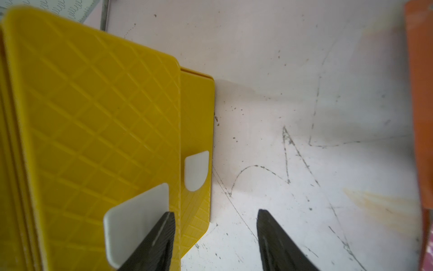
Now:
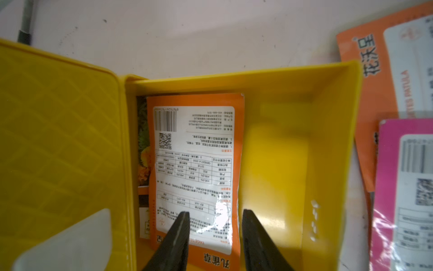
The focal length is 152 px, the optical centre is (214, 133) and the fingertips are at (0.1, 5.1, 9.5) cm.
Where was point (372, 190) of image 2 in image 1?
[431, 207]
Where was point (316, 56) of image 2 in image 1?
[371, 34]
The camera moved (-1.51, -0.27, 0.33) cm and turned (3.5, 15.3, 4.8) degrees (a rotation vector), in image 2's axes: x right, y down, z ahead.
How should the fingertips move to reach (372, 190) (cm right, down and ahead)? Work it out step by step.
Match in image 1: (431, 207)
Lens distortion: small
With the camera's turn undone = (431, 207) rotated by (-3.5, -15.3, -4.8) degrees = (347, 185)
Parallax in x = 347 - 372 = -25 px
Pixels from centre = 347 - 214 = 133 px
Depth = (focal length × move right - pixels from centre × move ahead) / parallax = (152 × (-1.51) - 133 × 0.33) / (-25) = (-229.52 - 43.89) / (-25) = -273.41 / (-25) = 10.9 cm
Right of the camera ≈ 11.4 cm
Down from the camera ≈ 3.9 cm
From the fingertips = (right, down, depth) - fingertips = (11.4, 3.9, 10.9) - (0.1, 5.1, 9.5) = (11.3, -1.2, 1.4) cm
Would closing now pinch that exact spot? no
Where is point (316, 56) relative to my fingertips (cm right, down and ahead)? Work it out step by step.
Match in image 1: (371, 34)
Lens distortion: small
With the camera's turn undone = (371, 34) rotated by (-3.5, -15.3, -4.8) degrees = (295, 55)
Parallax in x = 295 - 316 = -21 px
Pixels from centre = 295 - 214 = 81 px
Depth = (focal length × move right - pixels from centre × move ahead) / parallax = (152 × (-1.51) - 81 × 0.33) / (-21) = (-229.52 - 26.73) / (-21) = -256.25 / (-21) = 12.2 cm
Right of the camera ≈ 8.2 cm
Down from the camera ≈ -5.8 cm
From the fingertips = (right, down, depth) - fingertips = (8.2, -5.8, 12.2) - (0.1, 5.1, 9.5) = (8.1, -10.9, 2.7) cm
Would closing now pinch that exact spot? no
